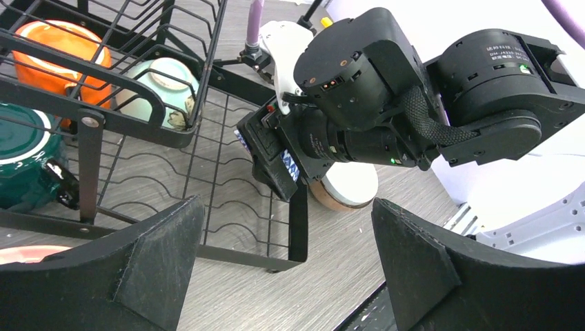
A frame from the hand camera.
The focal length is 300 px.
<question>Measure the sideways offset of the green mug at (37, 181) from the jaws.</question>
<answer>My estimate is 22.9 cm left.</answer>
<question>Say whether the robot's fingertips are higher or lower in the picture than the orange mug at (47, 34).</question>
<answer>The robot's fingertips are lower in the picture.</answer>
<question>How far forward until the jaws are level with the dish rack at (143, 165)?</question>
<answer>I'd say 16.8 cm.</answer>
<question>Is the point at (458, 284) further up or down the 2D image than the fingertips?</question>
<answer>The point at (458, 284) is further down in the 2D image.</answer>
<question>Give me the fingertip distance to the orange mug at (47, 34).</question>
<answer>It measures 33.5 cm.</answer>
